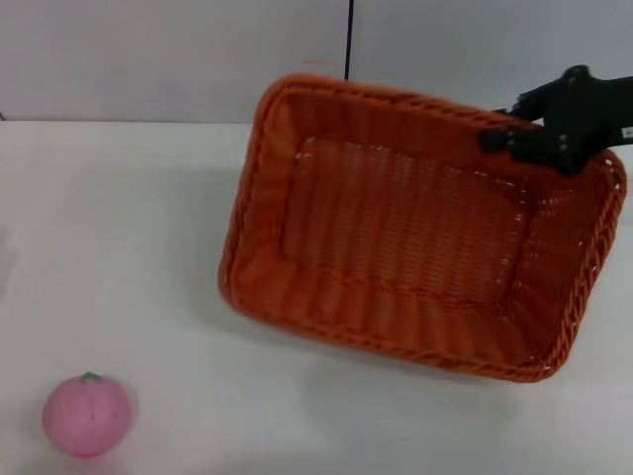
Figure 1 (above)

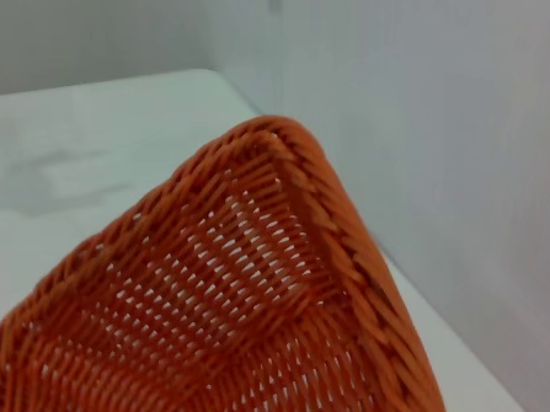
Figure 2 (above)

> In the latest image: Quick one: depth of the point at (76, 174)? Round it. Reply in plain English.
From the look of it, the point at (76, 174) is 64 centimeters from the camera.
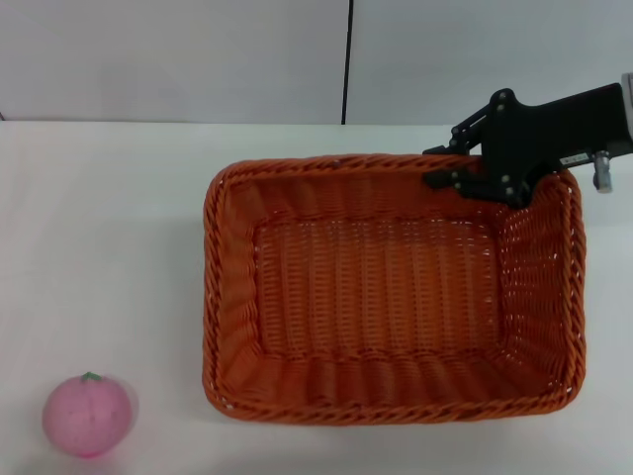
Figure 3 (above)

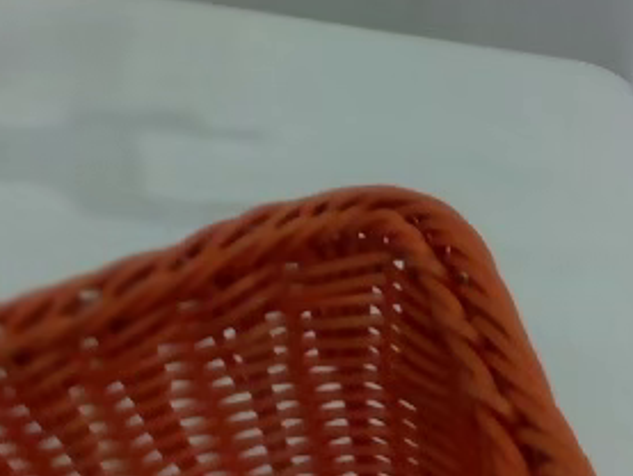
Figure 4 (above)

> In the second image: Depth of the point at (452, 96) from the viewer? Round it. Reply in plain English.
The point at (452, 96) sits 43 centimeters from the camera.
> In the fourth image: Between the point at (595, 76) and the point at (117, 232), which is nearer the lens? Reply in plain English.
Between the point at (117, 232) and the point at (595, 76), the one closer to the camera is the point at (117, 232).
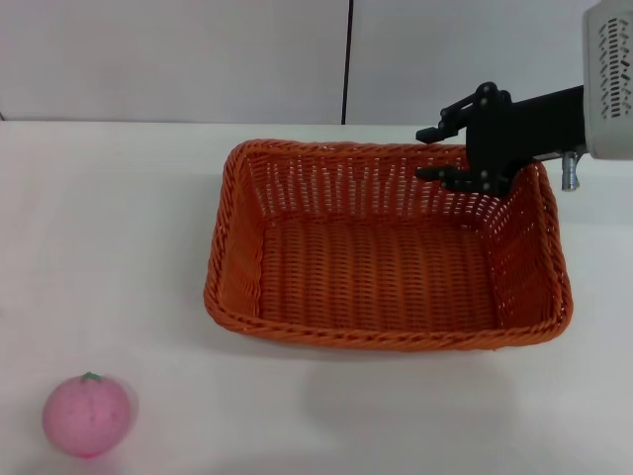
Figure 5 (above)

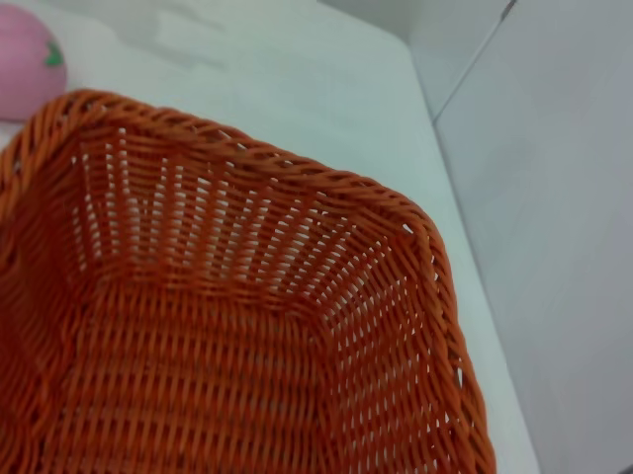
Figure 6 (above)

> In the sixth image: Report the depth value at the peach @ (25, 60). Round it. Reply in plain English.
From the look of it, the peach @ (25, 60) is 31 centimeters from the camera.
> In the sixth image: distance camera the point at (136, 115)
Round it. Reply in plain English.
The point at (136, 115) sits 25 centimeters from the camera.
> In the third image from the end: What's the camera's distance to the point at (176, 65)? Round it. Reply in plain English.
The z-distance from the camera to the point at (176, 65) is 70 centimeters.
